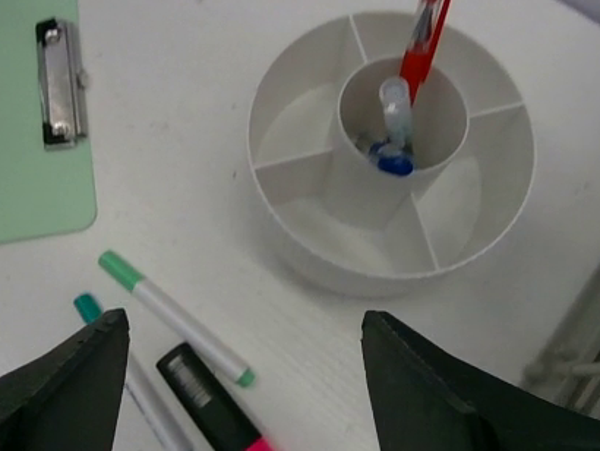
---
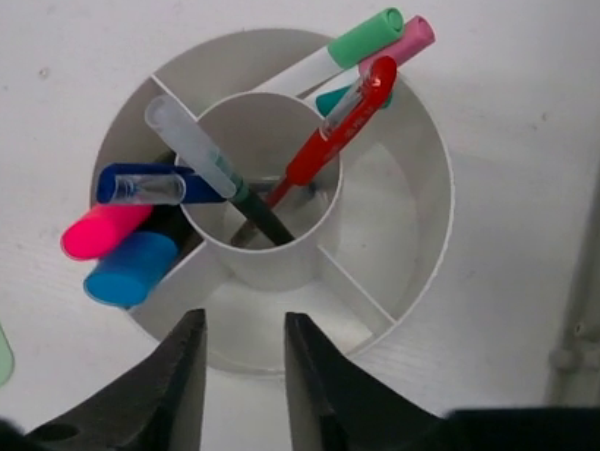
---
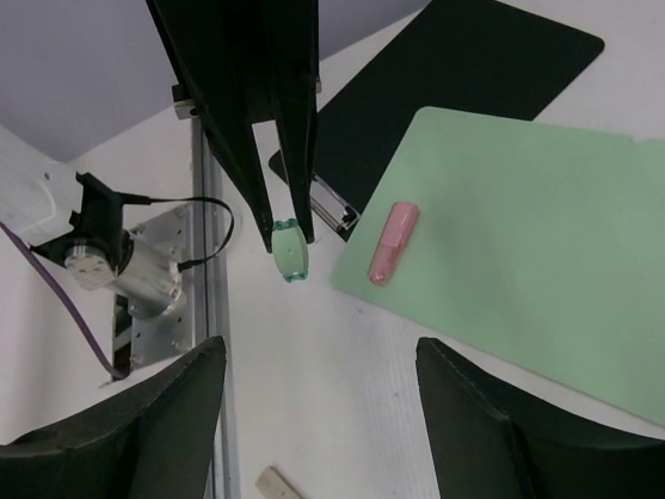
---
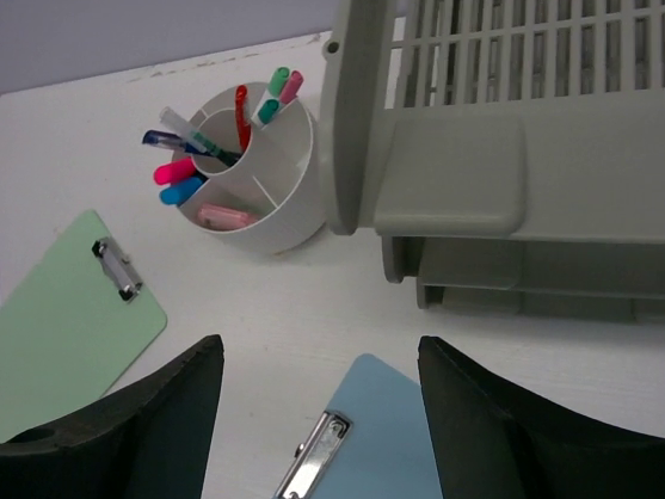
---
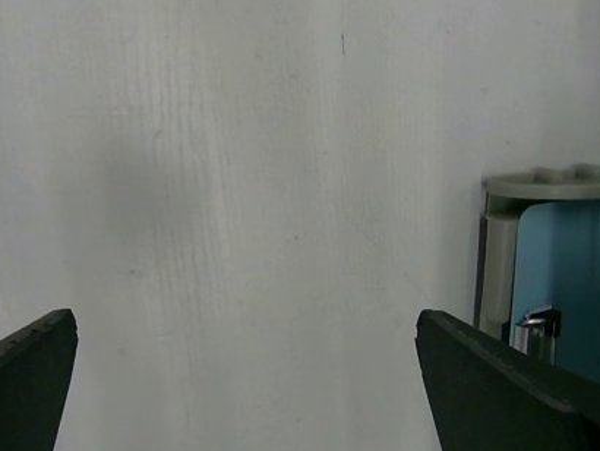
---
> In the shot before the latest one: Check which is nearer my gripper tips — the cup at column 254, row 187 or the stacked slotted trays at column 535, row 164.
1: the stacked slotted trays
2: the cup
1
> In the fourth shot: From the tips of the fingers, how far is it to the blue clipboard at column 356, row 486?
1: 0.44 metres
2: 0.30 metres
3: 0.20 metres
2
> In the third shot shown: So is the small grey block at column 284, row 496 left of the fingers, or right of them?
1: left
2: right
1
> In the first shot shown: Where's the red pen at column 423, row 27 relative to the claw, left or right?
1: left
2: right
2
